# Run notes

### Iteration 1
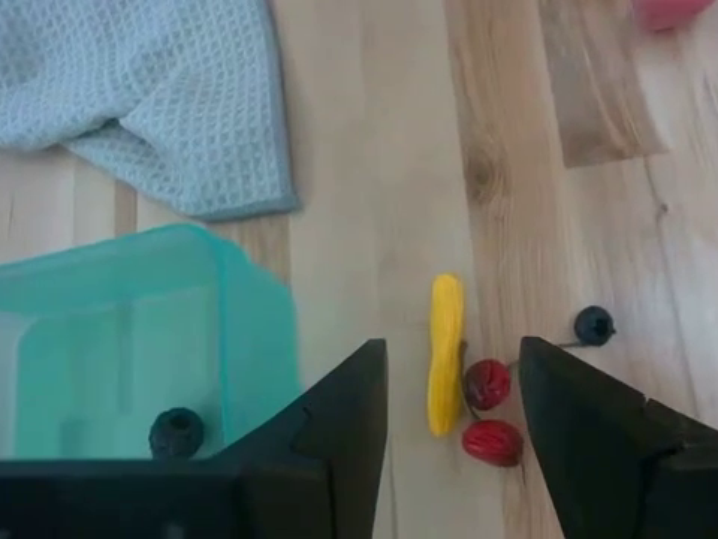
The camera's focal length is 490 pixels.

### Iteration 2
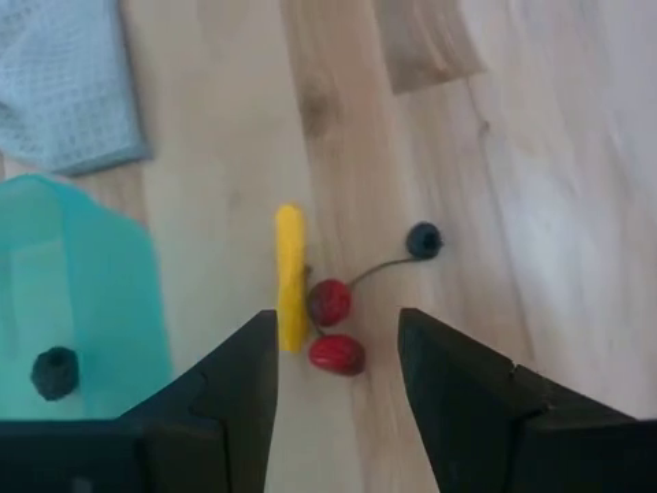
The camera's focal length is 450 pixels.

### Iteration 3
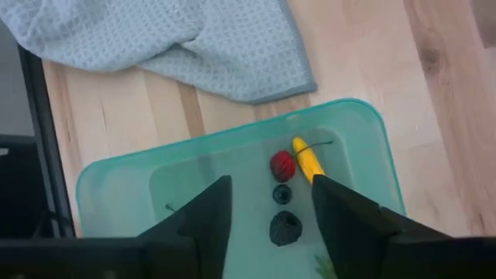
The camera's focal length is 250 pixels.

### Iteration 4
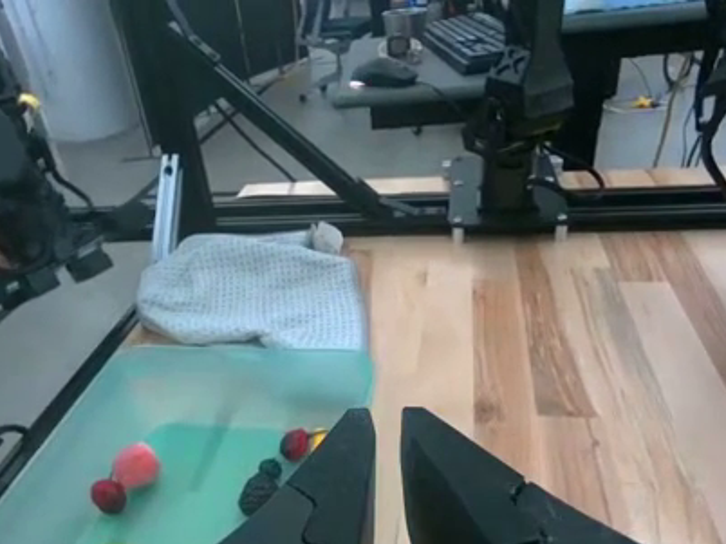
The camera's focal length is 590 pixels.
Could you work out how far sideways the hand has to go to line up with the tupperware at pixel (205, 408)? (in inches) 4.1 in to the left
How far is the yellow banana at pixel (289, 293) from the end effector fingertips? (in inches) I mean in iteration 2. around 3.4 in
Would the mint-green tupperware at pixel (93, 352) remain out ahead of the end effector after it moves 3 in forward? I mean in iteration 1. yes
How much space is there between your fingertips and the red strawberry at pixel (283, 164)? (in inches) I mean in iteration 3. around 3.3 in
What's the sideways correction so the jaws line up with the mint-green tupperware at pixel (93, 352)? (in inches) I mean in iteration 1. 6.9 in to the left
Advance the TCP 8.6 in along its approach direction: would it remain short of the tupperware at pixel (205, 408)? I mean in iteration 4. yes
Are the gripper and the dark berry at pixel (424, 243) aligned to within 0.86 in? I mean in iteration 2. no
